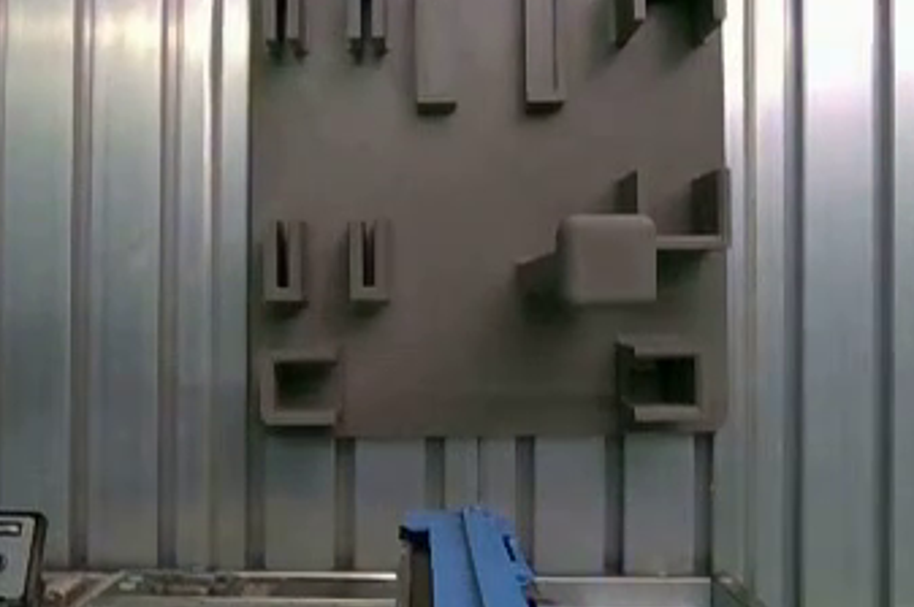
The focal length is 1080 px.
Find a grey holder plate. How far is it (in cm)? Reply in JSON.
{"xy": [492, 185], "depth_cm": 46.6}
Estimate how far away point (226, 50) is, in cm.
47.8
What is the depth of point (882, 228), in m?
0.478
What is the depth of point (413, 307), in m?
0.466
